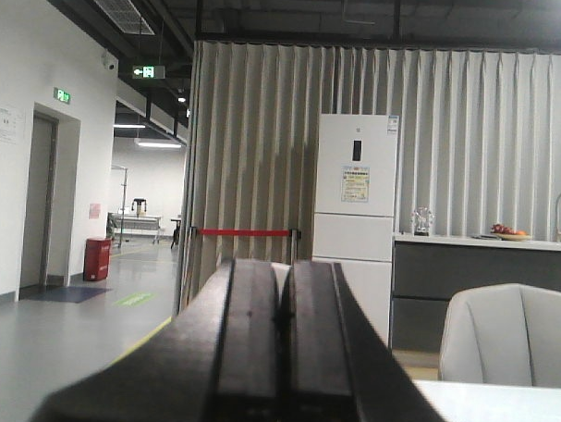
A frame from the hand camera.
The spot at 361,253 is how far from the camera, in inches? 132.5
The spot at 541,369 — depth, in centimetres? 109.3
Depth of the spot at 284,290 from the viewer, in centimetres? 10.6
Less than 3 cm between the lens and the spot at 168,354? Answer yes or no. No
